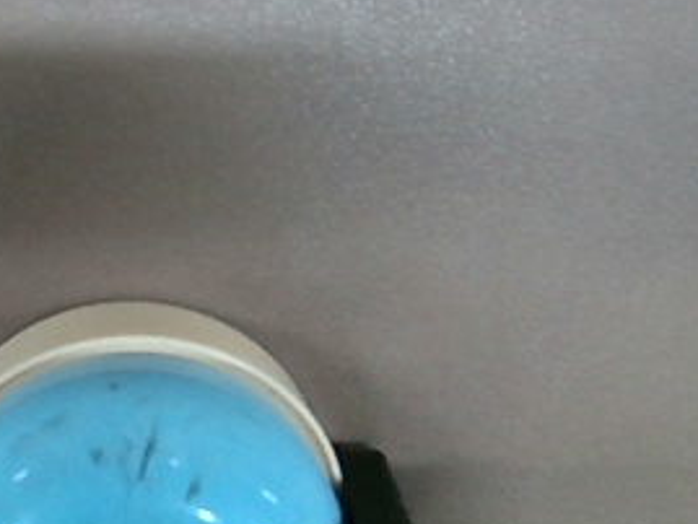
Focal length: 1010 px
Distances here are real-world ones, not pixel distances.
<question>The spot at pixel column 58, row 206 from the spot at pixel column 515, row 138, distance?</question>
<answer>approximately 7 cm</answer>
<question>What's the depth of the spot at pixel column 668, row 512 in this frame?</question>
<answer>approximately 17 cm</answer>
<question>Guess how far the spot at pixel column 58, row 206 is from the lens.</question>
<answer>approximately 14 cm</answer>
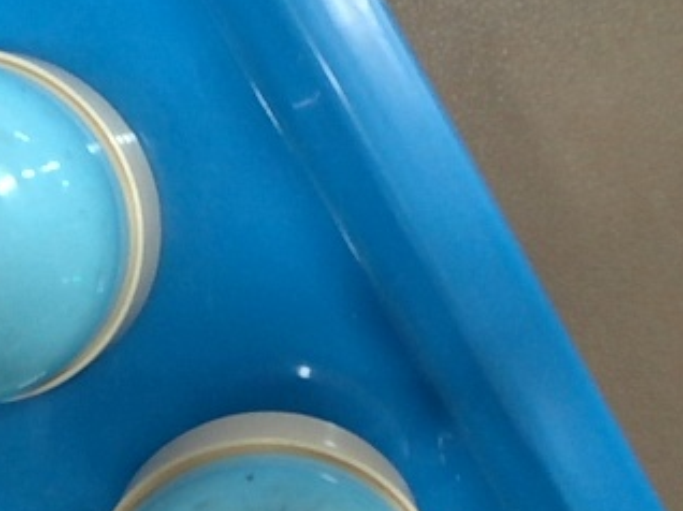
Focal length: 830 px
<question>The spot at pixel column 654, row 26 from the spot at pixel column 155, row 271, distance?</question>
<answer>approximately 10 cm</answer>
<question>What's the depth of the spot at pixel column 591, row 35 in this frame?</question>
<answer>approximately 16 cm</answer>
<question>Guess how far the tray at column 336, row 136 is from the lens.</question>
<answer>approximately 13 cm</answer>
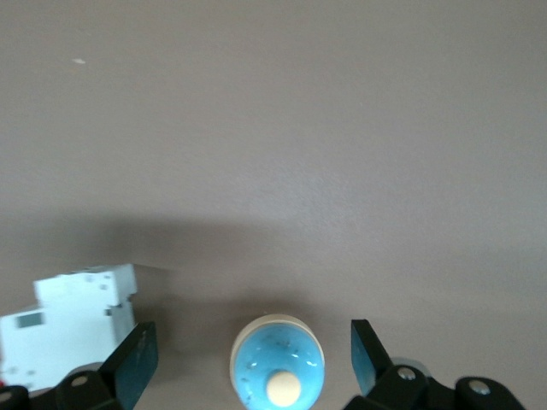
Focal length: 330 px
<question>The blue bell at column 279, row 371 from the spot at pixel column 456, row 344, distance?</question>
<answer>approximately 14 cm</answer>
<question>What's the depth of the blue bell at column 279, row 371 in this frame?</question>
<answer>approximately 20 cm</answer>
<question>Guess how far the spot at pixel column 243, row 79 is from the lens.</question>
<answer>approximately 24 cm</answer>
